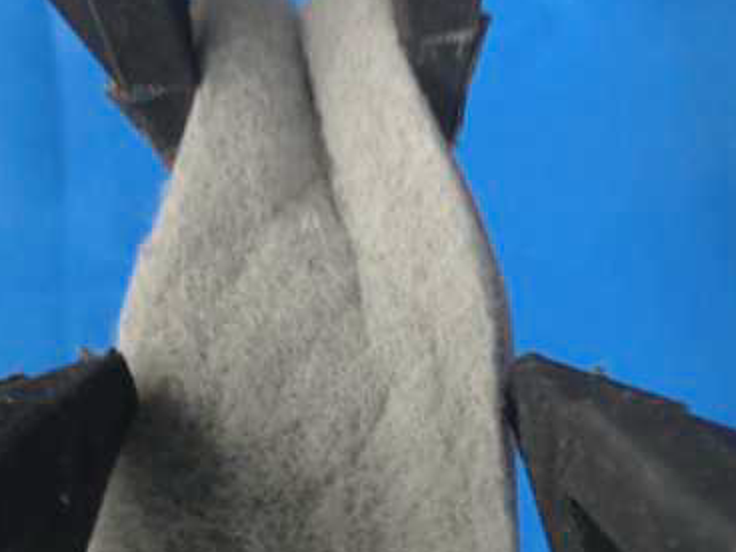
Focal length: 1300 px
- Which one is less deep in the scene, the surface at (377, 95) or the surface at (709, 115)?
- The surface at (377, 95), I think.
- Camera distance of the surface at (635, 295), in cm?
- Depth: 34.2 centimeters.
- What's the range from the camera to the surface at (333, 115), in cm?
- I'd say 18.6 centimeters.
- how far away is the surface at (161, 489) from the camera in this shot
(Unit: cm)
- It's about 16.4 centimeters away.
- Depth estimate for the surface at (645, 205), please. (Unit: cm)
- Depth: 35.5 centimeters.
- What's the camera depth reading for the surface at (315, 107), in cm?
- 19.1 centimeters or so.
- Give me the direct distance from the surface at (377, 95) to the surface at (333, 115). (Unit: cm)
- About 0.7 centimeters, straight-line.
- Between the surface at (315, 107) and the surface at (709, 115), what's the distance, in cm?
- About 20.3 centimeters.
